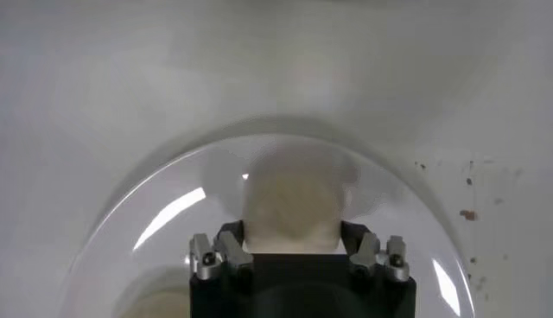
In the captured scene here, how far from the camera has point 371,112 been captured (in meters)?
0.255

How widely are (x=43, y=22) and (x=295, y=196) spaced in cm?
27.2

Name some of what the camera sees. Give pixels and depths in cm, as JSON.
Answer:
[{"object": "plate", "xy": [156, 233], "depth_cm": 22.6}]

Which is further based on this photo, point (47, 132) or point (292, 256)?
point (47, 132)

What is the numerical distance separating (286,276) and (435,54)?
24.2cm

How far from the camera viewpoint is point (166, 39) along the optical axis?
254 millimetres

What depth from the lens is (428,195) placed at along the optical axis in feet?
0.819

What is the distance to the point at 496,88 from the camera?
0.262 m

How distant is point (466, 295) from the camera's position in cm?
22.6

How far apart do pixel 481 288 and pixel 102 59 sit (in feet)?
1.279

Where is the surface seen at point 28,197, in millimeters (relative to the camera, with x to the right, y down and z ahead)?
(-212, 31, 236)

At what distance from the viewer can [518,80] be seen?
26.3 cm

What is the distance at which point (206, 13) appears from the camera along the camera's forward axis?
257mm

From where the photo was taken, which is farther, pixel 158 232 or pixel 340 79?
pixel 340 79

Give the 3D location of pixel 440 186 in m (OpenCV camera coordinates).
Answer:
(0.143, 0.023, 0.251)

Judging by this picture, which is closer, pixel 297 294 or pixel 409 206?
pixel 297 294

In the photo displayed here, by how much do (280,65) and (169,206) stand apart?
0.504 ft

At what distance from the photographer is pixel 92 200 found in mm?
238
